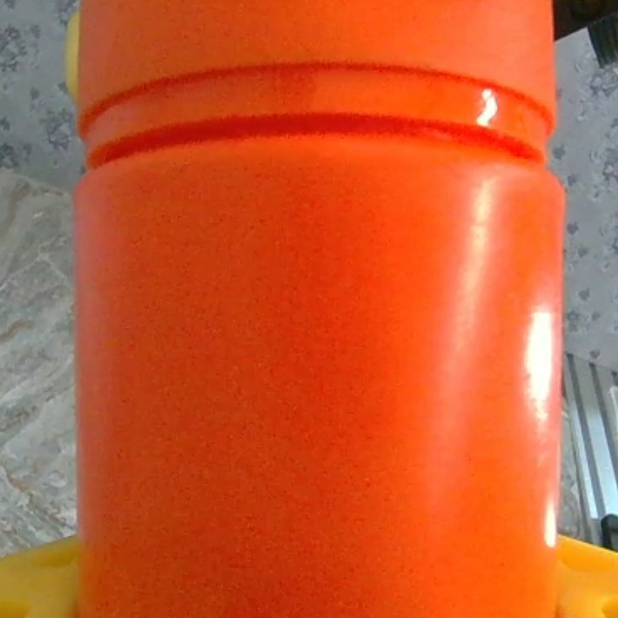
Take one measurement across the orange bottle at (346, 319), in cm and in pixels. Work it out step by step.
Physical size ≈ 4.5 cm
Endpoints: (77, 319), (558, 319)
Size in pixels = 558 - 77 = 481 px
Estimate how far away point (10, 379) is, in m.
0.492
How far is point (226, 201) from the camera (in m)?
0.050
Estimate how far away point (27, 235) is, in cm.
59.9
